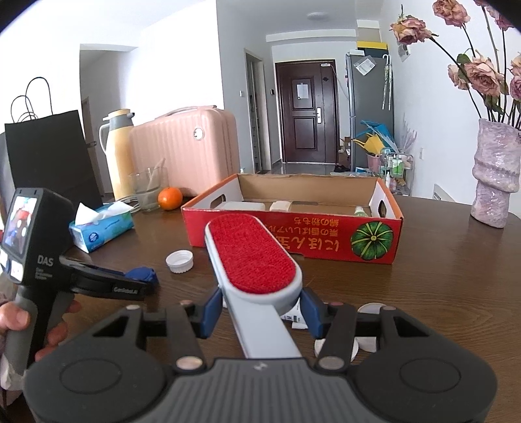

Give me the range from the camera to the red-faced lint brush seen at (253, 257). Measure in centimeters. Around 15.4cm.
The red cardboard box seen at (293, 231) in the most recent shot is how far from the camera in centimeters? Around 33.8cm.
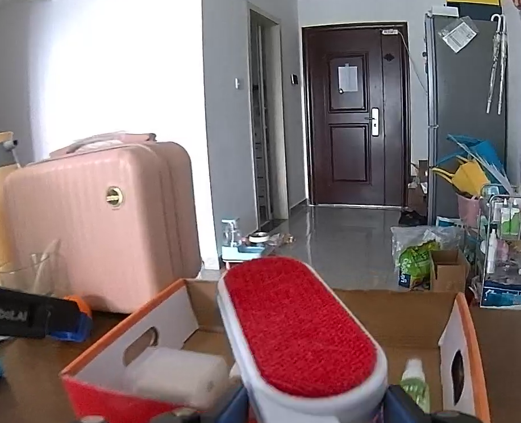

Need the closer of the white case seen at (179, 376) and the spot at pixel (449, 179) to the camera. The white case seen at (179, 376).
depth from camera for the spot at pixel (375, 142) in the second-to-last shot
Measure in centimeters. Around 232.1cm.
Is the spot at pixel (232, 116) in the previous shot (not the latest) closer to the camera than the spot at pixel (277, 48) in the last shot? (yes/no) Yes.
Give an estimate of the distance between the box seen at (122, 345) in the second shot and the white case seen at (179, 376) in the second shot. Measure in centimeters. Around 7.6cm.
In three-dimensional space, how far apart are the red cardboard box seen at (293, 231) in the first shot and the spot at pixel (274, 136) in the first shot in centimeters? Around 455.6cm.
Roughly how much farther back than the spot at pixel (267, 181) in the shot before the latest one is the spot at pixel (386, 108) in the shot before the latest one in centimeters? Around 185.4cm.
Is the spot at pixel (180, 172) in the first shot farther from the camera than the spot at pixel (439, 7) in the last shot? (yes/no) No.
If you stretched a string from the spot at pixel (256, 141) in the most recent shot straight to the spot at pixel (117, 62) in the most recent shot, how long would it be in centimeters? Around 146.5cm.
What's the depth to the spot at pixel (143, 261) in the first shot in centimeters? Around 38.5cm.
